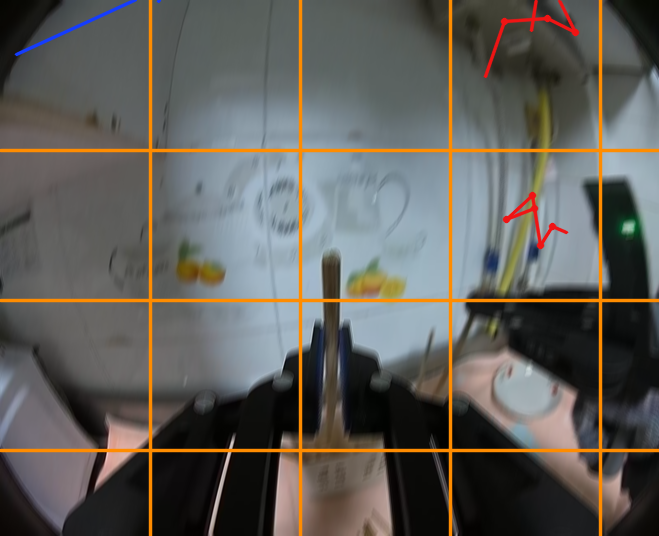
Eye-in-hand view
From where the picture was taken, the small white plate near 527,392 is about 15.1 inches away.
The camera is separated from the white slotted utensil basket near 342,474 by 9.3 inches.
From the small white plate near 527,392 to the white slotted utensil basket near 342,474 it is 17.6 inches.
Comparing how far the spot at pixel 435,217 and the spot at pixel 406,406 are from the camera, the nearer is the spot at pixel 406,406.
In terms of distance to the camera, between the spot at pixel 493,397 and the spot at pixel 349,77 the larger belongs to the spot at pixel 493,397.
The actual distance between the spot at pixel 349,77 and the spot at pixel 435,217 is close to 9.6 inches.
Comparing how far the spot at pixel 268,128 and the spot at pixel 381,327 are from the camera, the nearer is the spot at pixel 268,128.
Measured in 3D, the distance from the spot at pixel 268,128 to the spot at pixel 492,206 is 15.9 inches.
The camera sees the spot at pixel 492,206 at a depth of 15.7 inches.
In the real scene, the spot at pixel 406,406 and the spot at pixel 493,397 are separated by 21.0 inches, point to point.
